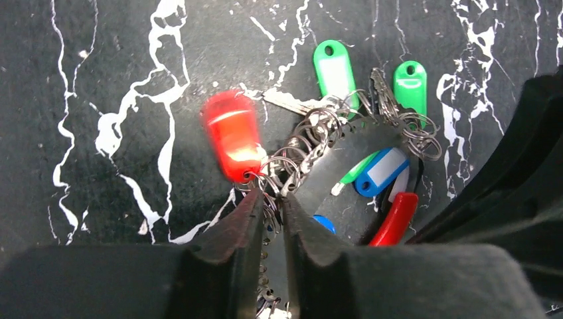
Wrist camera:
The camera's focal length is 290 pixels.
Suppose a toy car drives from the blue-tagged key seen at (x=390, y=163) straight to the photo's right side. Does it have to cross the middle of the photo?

No

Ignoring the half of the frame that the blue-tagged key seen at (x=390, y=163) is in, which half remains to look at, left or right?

Left

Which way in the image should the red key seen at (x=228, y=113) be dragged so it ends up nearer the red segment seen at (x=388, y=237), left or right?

Right

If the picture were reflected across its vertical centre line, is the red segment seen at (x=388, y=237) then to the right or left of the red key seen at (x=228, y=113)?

Left

